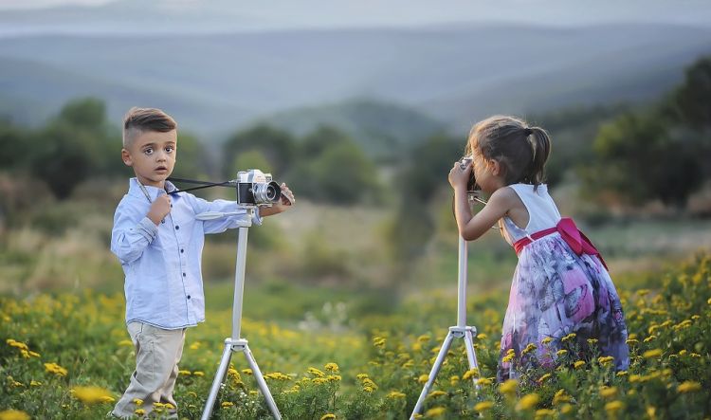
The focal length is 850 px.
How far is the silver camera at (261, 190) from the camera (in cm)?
377.3
